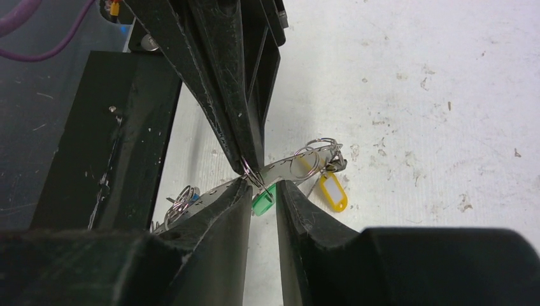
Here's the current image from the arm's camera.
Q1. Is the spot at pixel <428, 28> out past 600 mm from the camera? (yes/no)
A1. No.

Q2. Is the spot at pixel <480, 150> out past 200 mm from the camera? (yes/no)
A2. Yes.

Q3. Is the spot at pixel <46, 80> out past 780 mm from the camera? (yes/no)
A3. No.

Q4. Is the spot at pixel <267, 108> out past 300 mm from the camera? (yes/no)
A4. No.

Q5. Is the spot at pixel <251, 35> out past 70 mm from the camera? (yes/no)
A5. Yes.

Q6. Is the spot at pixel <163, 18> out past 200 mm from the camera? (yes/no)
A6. No.

